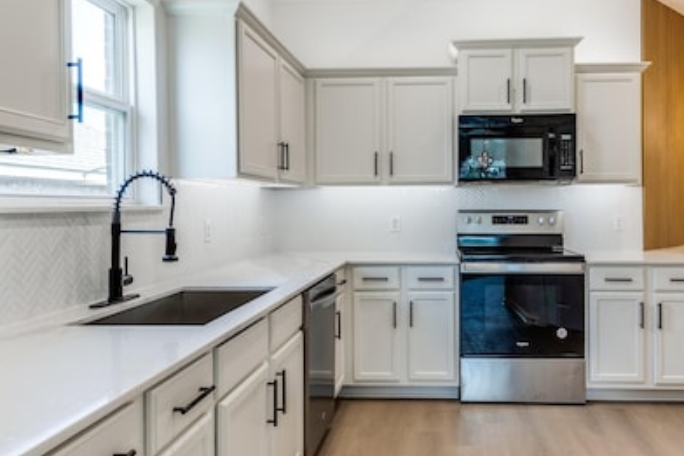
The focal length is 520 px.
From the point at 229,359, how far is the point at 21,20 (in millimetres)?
990

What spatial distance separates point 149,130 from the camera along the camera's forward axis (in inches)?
96.8

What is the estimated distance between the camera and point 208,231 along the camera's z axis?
293cm

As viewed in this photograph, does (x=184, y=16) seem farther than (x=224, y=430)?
Yes

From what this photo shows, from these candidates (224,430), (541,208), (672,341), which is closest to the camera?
(224,430)

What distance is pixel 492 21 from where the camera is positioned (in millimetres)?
3743

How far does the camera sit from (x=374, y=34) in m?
3.93

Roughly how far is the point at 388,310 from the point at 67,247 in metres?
1.96

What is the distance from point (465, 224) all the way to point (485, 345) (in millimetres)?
883

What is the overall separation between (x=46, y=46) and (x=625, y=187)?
359cm

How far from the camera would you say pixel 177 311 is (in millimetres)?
2274

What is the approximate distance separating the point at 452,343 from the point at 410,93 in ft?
5.68

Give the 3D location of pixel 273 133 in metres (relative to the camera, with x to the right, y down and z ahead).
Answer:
(-0.37, -0.53, 3.00)

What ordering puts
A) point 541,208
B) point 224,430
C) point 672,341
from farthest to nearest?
point 541,208, point 672,341, point 224,430

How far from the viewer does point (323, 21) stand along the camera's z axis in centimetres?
400

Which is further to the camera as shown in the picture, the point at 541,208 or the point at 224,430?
the point at 541,208

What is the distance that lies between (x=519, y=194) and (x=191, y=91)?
7.68 ft

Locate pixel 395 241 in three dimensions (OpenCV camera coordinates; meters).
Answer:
(0.42, 0.11, 3.92)

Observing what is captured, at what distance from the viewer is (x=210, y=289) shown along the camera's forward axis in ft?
7.62

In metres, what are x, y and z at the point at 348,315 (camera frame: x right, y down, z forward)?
(0.06, 0.57, 3.39)

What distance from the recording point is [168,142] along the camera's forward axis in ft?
8.34

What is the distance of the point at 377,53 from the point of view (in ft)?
12.9

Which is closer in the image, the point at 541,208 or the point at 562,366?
the point at 562,366
